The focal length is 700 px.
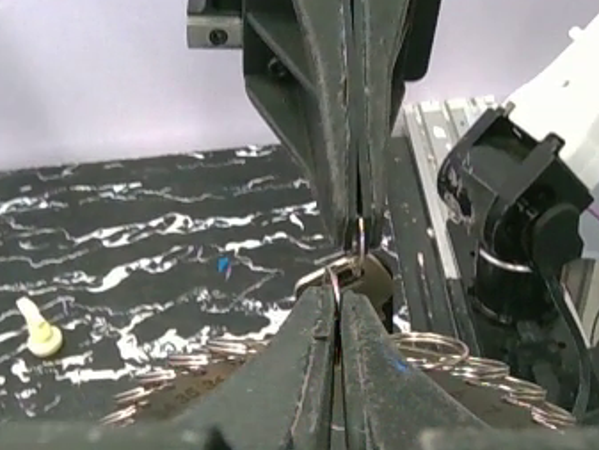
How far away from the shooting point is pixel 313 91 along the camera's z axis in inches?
6.91

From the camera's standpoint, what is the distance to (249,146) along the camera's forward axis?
2.357 ft

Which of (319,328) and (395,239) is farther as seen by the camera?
(395,239)

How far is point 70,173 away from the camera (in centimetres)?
71.2

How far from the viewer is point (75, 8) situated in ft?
2.13

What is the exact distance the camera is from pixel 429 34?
8.63 inches

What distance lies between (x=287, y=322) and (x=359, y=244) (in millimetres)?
51

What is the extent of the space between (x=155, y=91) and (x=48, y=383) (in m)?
0.32

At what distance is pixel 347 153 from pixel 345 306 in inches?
1.76

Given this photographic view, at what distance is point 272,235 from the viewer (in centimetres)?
60.5

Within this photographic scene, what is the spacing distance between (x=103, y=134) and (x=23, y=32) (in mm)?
126

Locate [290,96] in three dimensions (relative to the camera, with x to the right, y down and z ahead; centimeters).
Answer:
(-0.2, -3.8, 20.9)

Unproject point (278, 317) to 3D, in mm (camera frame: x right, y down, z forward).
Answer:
(-15, 70, 530)

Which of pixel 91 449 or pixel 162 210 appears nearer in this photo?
pixel 91 449

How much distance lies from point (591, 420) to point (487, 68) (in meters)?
0.41

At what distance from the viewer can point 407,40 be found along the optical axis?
217 mm

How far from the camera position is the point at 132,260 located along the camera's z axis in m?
0.60

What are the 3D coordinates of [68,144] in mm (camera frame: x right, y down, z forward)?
(-242, -84, 749)

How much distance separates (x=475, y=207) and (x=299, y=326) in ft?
1.06

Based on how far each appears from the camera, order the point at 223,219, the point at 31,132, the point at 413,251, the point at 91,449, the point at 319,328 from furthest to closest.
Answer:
the point at 31,132 > the point at 223,219 > the point at 413,251 > the point at 319,328 > the point at 91,449

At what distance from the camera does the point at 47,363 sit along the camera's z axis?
0.52 m

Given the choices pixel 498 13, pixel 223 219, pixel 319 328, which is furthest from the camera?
pixel 498 13

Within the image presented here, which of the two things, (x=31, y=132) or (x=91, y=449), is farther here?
(x=31, y=132)
